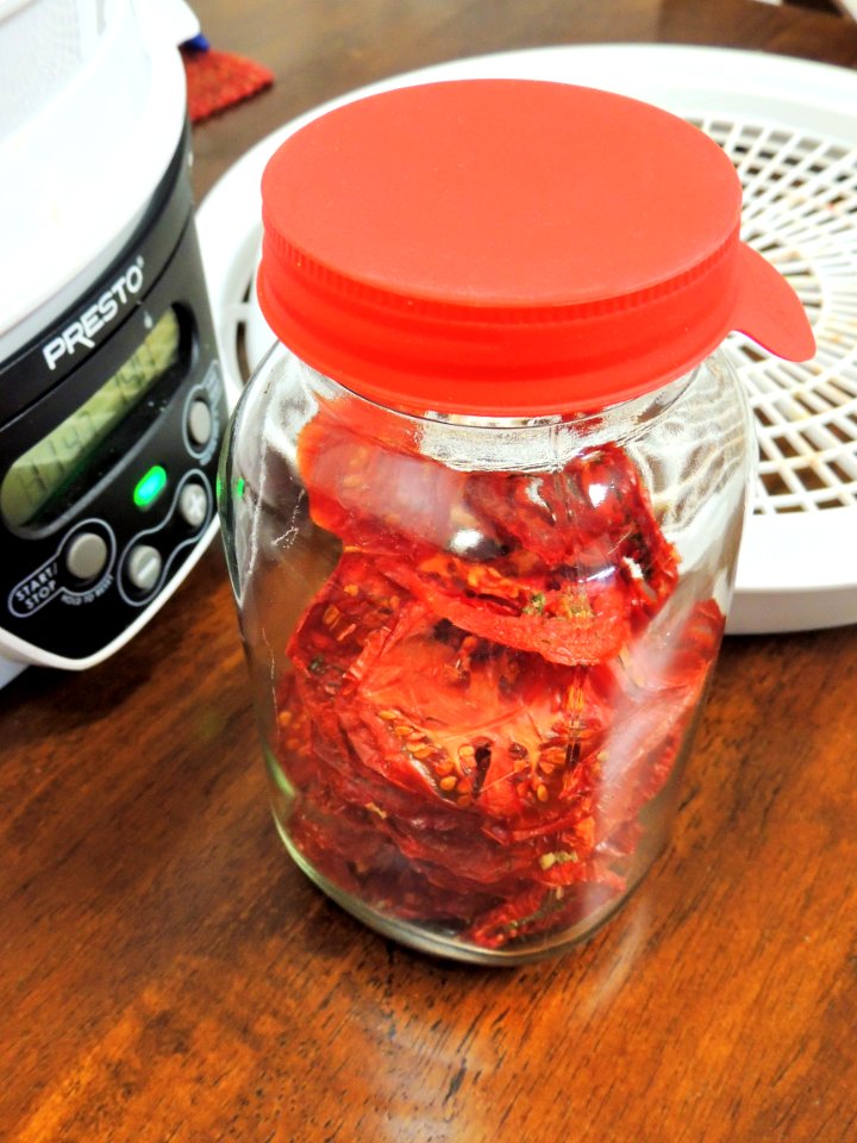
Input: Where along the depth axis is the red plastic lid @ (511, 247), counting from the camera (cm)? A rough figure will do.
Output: 28
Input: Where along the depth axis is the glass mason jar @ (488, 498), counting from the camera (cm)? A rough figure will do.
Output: 33
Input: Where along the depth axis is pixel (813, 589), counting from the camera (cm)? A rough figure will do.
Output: 40
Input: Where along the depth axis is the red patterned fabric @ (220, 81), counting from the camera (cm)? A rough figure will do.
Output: 65
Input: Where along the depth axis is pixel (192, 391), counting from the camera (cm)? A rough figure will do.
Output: 41
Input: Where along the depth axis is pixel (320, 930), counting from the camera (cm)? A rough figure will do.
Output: 37
